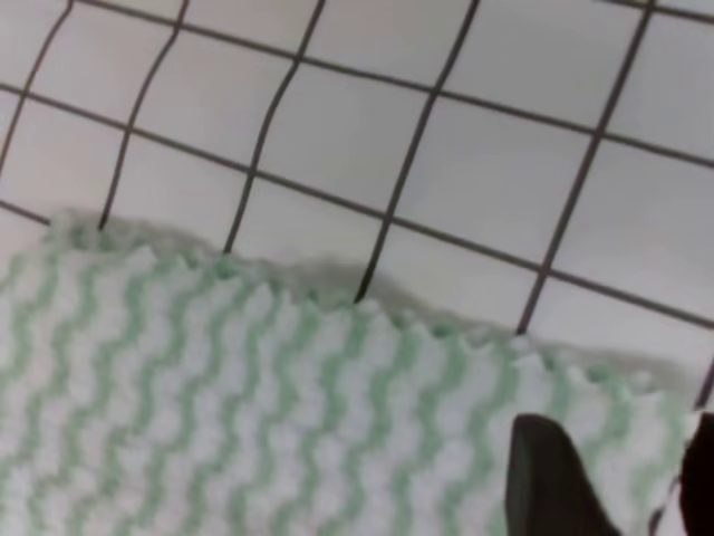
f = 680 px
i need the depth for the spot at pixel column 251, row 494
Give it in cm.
It's roughly 19.7 cm from the lens.
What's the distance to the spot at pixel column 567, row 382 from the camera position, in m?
0.185 m from the camera.
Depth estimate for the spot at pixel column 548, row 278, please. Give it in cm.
The depth is 18.9 cm.
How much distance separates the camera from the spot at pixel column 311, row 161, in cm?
I'd estimate 21.0 cm.
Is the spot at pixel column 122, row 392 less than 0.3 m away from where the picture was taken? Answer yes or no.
Yes
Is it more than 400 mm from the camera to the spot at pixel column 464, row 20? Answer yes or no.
No
